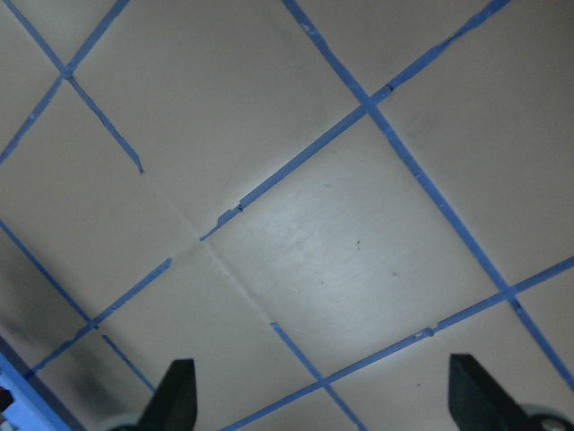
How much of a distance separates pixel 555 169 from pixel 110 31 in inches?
18.23

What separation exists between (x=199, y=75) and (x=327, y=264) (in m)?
0.245

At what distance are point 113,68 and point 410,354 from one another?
0.463 metres

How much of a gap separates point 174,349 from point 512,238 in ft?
1.455

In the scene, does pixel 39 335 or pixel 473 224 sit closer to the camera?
pixel 473 224

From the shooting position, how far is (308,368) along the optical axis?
20.61 inches

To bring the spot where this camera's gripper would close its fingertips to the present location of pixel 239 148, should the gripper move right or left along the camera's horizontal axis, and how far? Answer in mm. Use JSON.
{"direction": "left", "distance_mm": 67}

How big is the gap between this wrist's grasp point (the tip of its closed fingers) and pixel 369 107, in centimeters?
29.5

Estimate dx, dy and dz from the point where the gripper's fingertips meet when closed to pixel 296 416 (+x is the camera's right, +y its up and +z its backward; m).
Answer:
(-0.005, -0.213, -0.396)

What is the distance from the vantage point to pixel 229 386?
56.8 cm

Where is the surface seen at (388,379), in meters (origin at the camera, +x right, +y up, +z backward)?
(0.117, -0.201, -0.499)

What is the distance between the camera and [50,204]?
53.8 cm

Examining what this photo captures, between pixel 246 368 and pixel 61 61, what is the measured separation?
0.434 meters

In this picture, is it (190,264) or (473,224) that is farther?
(190,264)

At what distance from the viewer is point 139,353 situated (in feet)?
1.936

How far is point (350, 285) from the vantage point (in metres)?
0.469

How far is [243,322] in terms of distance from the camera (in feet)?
1.721

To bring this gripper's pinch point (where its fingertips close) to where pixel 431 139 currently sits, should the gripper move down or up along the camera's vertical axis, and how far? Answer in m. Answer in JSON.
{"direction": "up", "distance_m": 0.130}

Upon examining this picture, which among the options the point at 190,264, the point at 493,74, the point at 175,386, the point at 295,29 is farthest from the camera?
the point at 190,264

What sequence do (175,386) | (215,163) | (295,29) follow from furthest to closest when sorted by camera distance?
(215,163) → (295,29) → (175,386)

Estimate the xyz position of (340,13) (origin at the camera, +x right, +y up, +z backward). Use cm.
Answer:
(4.4, 18.2, -37.8)

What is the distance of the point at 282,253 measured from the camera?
0.477m

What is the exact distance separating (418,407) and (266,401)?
0.197 metres

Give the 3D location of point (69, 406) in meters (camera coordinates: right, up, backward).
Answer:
(-0.363, -0.315, -0.672)

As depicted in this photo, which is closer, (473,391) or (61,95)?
(473,391)

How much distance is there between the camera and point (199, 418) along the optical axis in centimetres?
60.5

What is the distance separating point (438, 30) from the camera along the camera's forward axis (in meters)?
0.363
